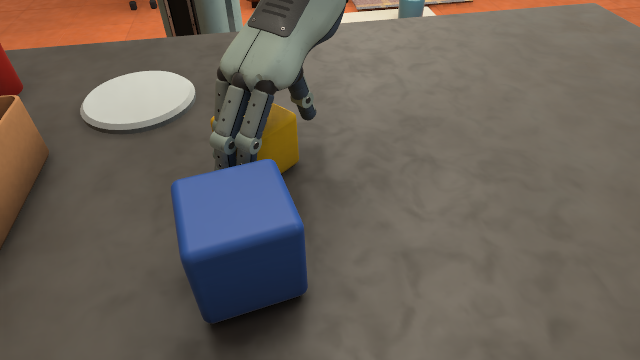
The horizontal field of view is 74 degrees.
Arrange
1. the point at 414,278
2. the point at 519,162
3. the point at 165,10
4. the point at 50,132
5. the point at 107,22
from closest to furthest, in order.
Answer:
the point at 414,278
the point at 519,162
the point at 50,132
the point at 165,10
the point at 107,22

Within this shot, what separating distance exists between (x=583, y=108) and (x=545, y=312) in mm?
253

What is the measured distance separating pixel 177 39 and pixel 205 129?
8.63 inches

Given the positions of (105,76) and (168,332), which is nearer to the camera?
(168,332)

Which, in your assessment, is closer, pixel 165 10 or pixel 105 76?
pixel 105 76

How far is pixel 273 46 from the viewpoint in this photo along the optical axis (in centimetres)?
26.5

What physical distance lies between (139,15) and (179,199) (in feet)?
10.549

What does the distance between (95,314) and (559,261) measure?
0.295 m

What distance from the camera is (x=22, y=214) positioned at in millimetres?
320

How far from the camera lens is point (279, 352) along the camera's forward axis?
0.775 feet

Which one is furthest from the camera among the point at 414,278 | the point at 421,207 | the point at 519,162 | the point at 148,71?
the point at 148,71

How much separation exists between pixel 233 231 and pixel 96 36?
9.911 ft

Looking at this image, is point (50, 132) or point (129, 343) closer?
point (129, 343)

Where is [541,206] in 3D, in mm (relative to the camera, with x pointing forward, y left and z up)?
(317, -165, -20)

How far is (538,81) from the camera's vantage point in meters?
0.455

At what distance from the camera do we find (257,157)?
313 millimetres

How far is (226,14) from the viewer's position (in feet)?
3.122

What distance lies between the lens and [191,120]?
1.347ft

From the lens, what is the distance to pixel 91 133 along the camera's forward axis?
397mm

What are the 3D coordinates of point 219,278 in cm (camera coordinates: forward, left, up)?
(22.2, 5.3, -5.2)

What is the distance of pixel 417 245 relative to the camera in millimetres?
291

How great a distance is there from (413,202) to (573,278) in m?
0.114

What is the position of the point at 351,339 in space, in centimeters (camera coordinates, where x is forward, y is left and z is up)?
(24.1, -1.8, -9.1)
